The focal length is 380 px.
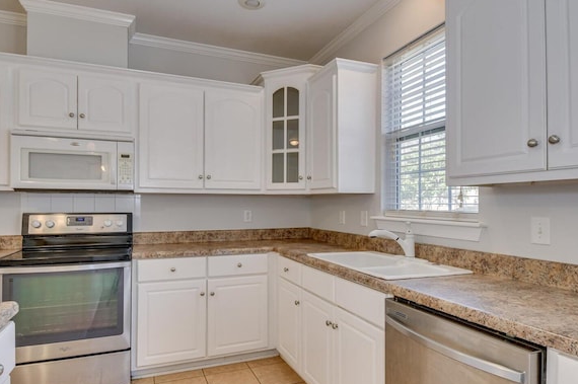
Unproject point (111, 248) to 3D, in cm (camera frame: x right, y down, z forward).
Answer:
(-131, 42, 280)

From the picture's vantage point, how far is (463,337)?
120cm

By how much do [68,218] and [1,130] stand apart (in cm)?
71

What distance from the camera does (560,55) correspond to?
1.22m

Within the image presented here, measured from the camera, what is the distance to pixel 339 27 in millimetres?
2983

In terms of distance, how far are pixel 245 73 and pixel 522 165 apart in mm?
2709

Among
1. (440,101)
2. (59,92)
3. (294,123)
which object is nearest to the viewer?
(440,101)

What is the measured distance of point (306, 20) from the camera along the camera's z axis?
2879mm

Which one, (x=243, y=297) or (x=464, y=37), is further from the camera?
(x=243, y=297)

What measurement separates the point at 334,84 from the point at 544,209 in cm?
150

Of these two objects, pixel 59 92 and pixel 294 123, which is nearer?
pixel 59 92

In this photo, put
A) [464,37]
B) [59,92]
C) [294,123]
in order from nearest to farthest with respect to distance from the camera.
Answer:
1. [464,37]
2. [59,92]
3. [294,123]

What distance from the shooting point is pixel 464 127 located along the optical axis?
1.59m

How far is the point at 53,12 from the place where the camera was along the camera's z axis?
8.82ft

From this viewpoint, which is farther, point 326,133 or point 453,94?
point 326,133

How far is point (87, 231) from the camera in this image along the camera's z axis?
279 centimetres

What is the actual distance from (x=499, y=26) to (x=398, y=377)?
1408 mm

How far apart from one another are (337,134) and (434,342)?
1574 mm

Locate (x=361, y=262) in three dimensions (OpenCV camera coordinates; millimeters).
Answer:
(469, 459, 2450)

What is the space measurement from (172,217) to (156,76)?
1.13m

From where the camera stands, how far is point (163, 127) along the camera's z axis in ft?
9.33

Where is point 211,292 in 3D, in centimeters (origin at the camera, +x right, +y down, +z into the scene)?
(-56, 72, 272)

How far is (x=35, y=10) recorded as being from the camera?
2652mm
